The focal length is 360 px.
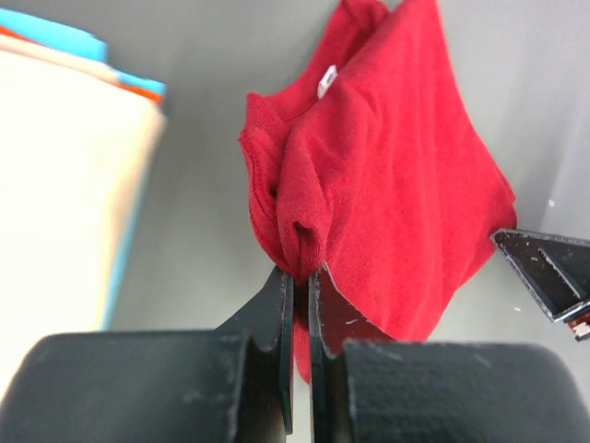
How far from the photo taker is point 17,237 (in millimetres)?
199

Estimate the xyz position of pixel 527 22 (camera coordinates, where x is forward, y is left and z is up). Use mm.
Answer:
(311, -199, 174)

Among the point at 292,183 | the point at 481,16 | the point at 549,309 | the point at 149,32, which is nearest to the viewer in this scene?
the point at 292,183

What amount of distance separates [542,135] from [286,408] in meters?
0.366

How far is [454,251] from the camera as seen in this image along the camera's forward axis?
29.0 cm

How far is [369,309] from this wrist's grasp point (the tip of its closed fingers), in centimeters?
9.7

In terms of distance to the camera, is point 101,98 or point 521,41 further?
point 521,41

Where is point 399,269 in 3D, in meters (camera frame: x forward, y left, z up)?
(0.246, -0.068, -0.033)

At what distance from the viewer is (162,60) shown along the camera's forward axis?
0.769 ft

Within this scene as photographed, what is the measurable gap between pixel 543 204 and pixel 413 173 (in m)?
0.177

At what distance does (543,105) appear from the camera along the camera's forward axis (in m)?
0.326

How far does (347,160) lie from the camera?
0.170 m

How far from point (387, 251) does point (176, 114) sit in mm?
167

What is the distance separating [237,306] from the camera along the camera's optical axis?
0.876 feet

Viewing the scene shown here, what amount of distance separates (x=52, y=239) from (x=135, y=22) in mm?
144

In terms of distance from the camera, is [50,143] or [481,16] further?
[481,16]

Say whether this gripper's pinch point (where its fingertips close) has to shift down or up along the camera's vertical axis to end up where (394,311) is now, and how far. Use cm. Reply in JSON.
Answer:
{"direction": "down", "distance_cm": 4.3}

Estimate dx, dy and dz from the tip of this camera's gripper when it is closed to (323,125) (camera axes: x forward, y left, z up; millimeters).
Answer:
(25, -10, 66)

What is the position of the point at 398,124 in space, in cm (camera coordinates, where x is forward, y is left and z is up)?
(24.3, -6.7, 6.6)

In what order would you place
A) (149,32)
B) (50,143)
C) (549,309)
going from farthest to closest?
(549,309) > (149,32) > (50,143)

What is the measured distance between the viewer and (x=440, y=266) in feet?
0.921

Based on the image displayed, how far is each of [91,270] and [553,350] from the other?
1.402 feet

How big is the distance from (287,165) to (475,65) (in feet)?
0.790

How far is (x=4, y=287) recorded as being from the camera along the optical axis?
19.9 cm

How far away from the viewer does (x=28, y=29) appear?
201 mm

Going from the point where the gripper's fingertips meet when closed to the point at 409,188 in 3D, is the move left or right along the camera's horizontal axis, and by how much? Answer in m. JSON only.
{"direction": "right", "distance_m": 0.075}

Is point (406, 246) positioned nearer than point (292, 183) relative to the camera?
No
